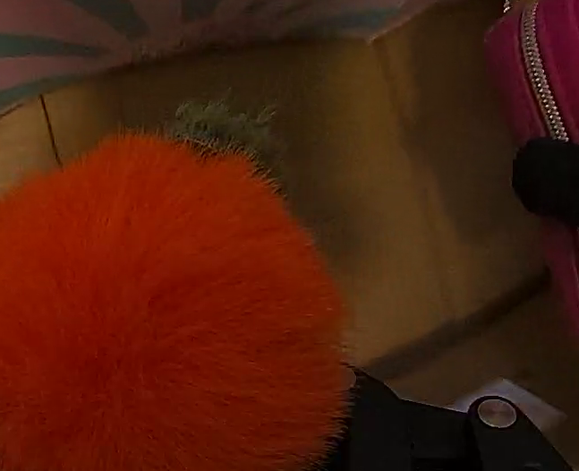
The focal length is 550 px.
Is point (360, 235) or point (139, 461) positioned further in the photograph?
point (360, 235)

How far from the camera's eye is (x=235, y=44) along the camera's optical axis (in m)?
0.187

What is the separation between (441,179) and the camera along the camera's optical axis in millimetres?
224

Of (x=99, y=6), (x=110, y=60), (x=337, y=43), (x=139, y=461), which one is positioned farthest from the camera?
(x=337, y=43)

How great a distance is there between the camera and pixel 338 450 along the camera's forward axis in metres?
0.077

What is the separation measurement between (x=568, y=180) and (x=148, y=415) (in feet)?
0.321

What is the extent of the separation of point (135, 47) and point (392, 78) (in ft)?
0.352

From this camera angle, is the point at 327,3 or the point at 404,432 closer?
the point at 404,432

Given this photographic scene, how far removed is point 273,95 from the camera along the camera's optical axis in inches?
7.77

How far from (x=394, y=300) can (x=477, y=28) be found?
128 millimetres

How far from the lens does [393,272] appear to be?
215 mm

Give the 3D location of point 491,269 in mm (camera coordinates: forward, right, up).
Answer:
(235, 91, -18)

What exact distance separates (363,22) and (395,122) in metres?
0.041

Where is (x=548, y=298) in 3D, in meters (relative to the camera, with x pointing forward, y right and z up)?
(0.249, 0.129, -0.035)

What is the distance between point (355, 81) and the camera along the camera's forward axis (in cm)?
21.0

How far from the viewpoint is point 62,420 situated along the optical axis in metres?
0.061

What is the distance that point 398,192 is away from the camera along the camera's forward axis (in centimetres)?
21.6
